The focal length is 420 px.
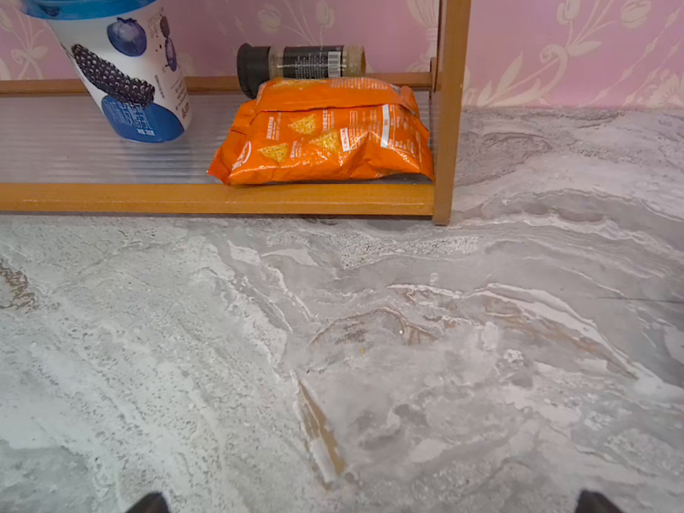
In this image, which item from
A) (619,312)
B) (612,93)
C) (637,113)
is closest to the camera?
(619,312)

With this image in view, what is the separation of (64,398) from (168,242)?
0.364 ft

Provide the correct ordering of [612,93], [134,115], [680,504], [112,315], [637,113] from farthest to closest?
[612,93] > [637,113] > [134,115] > [112,315] > [680,504]

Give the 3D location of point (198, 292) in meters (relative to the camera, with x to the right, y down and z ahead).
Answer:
(-0.085, 0.021, 0.257)

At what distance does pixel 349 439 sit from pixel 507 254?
14.4 centimetres

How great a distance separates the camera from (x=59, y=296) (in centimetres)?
26.7

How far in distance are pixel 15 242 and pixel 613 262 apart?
39.6cm

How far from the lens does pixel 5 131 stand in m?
0.419

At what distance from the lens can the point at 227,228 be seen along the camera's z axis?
29.7 cm

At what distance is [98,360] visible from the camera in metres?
0.230

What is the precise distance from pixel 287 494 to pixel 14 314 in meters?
0.202

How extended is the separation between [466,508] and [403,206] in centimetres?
16.0

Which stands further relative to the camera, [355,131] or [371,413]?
[355,131]

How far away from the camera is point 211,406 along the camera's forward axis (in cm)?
20.3

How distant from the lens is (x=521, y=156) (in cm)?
32.3

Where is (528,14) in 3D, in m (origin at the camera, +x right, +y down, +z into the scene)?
(0.161, -0.192, 0.360)

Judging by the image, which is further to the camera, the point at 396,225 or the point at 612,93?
the point at 612,93

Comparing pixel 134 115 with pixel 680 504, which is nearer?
pixel 680 504

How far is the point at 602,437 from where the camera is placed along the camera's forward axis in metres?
0.171

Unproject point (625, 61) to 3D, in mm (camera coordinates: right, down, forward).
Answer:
(255, -162, 367)

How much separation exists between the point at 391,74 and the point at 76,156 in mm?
281

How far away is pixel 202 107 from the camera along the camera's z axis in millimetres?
401

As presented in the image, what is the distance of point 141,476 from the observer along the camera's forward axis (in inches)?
7.21
